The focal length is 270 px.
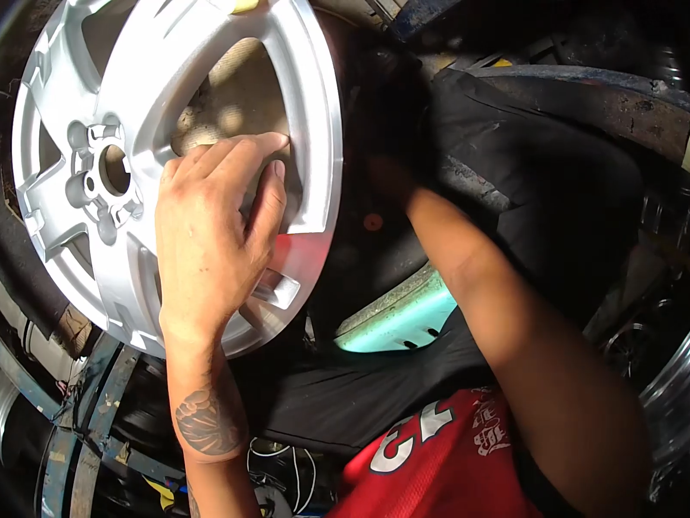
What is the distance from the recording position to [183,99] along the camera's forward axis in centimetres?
14.4

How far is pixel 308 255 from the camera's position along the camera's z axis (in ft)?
0.629

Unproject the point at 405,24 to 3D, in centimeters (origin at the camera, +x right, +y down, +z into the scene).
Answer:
(10.0, -38.7, 30.1)

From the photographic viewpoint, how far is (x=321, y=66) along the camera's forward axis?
11.9cm

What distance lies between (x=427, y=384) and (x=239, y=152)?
38.6cm

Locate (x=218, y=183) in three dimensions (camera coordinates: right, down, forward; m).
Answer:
(-0.070, -0.042, 0.131)

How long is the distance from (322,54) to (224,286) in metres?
0.150

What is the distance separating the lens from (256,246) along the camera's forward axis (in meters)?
0.157

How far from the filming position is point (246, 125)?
0.323 meters

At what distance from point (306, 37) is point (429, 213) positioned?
285mm

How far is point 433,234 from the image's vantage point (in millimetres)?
333

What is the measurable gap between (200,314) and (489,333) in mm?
231

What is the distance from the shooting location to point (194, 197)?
0.127m

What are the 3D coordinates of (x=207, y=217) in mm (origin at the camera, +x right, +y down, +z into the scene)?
(-75, -22, 130)

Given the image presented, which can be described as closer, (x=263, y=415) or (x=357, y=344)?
(x=263, y=415)

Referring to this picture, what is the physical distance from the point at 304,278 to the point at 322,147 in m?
0.100

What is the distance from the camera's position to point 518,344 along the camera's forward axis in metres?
0.177

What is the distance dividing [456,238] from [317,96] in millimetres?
232

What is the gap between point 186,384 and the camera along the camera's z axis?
170mm
